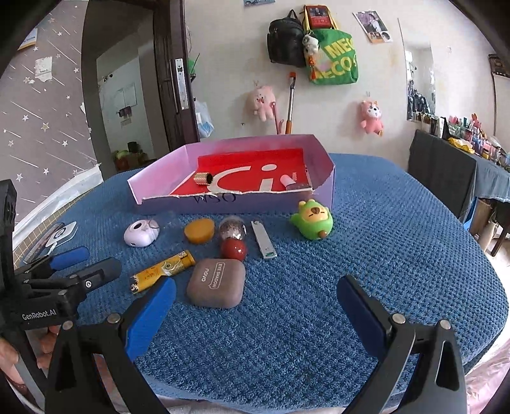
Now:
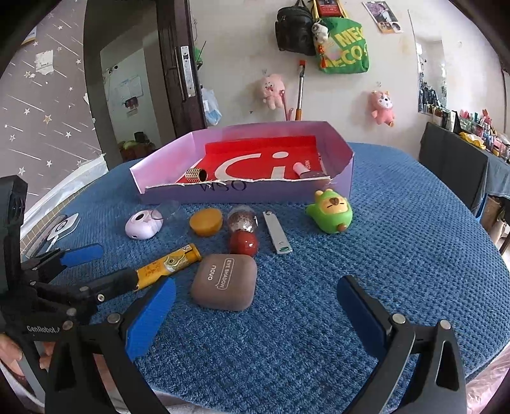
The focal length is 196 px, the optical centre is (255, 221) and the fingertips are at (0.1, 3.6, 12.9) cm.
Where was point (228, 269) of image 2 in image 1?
[220, 271]
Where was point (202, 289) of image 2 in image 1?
[197, 289]
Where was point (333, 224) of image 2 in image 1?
[314, 231]
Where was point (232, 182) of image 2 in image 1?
[223, 195]
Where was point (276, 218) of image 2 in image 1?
[263, 227]
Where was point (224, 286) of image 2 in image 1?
[216, 286]
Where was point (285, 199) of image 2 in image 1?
[272, 209]
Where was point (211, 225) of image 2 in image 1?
[204, 234]
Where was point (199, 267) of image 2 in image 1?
[193, 270]
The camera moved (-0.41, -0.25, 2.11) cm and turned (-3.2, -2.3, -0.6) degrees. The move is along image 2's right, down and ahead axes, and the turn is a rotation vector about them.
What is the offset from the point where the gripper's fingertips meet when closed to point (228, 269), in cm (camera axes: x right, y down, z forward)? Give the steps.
In image 1: (220, 271)
Lens distortion: too large to triangulate
Depth by eye ≈ 14.7 cm
Right of the camera = (x - centre x) × depth / focal length = (228 - 255) × 14.7 / 196 = -2.0 cm
Down from the camera = (y - centre y) × depth / focal length = (269 - 221) × 14.7 / 196 = 3.6 cm
Offset = (right, down, depth) - fingertips = (-2.0, 3.6, 14.7) - (0.1, 3.6, 12.9) = (-2.1, 0.0, 1.8) cm
Would the fingertips close on that exact spot? no
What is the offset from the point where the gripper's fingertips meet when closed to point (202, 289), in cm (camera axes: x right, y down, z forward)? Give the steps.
In image 1: (197, 289)
Lens distortion: small
Without the rotation = (197, 289) rotated by (3.2, 2.3, 0.6) degrees = (206, 276)
Shift in y = 276 - 289 = -13 px
Pixels from centre = 276 - 221 = 55 px
Depth = (focal length × move down - pixels from centre × move ahead) / shift = (196 × (-0.25) - 55 × 2.11) / (-13) = (-49 - 116.05) / (-13) = -165.05 / (-13) = 12.7 cm
Right of the camera ≈ -3.7 cm
Down from the camera ≈ 4.7 cm
Offset = (right, down, depth) - fingertips = (-3.7, 4.7, 12.7) - (0.1, 3.6, 12.9) = (-3.8, 1.1, -0.2) cm
Would the fingertips close on that exact spot? maybe
